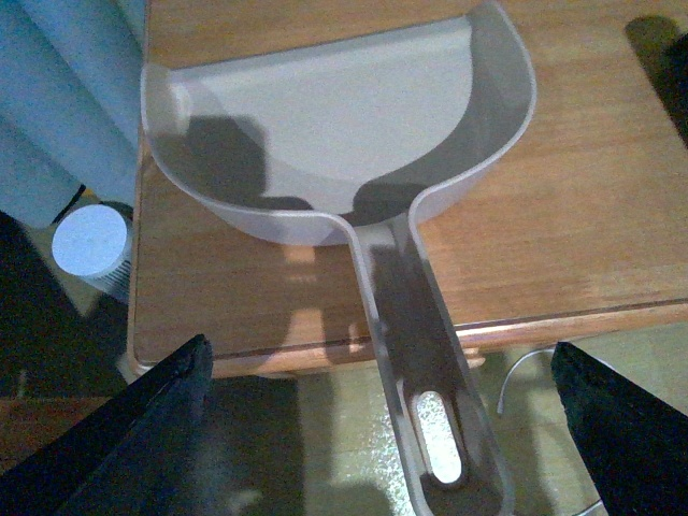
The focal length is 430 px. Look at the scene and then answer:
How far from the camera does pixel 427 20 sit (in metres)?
0.311

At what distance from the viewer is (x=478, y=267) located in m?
0.247

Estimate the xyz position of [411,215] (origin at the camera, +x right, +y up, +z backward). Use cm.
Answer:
(2.9, 2.1, -18.2)

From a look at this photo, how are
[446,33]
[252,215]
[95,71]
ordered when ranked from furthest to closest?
[95,71]
[446,33]
[252,215]

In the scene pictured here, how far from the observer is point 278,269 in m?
0.249

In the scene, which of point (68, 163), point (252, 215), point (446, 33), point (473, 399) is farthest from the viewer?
point (68, 163)

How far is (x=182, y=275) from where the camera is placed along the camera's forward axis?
0.250 metres

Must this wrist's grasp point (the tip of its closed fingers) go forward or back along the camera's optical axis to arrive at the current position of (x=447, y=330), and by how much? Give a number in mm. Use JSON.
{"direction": "forward", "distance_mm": 52}

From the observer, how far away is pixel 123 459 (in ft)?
0.217

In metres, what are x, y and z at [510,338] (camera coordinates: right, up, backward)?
(0.094, -0.042, -0.241)

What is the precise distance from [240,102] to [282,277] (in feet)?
0.421

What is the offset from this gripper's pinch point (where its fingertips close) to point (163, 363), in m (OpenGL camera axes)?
(-0.046, 0.001, 0.014)

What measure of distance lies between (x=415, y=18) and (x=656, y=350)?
0.685 metres

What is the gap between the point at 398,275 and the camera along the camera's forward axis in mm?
181

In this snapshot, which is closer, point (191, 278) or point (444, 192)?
point (444, 192)

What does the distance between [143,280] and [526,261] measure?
0.223 m

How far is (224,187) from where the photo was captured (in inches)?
10.46

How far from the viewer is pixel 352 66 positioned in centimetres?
29.5

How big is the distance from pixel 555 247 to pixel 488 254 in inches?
1.56

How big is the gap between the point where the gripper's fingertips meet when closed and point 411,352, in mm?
66

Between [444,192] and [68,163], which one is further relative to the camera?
[68,163]

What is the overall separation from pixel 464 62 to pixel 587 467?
0.277 metres

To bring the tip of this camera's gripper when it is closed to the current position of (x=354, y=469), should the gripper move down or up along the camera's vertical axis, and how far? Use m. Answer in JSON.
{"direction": "down", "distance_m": 0.308}

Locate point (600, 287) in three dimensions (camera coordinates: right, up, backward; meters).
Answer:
(0.146, -0.013, -0.242)

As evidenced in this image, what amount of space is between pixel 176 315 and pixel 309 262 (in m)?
0.081

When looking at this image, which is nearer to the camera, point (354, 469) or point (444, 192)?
point (444, 192)

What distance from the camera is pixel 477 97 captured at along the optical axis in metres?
0.286
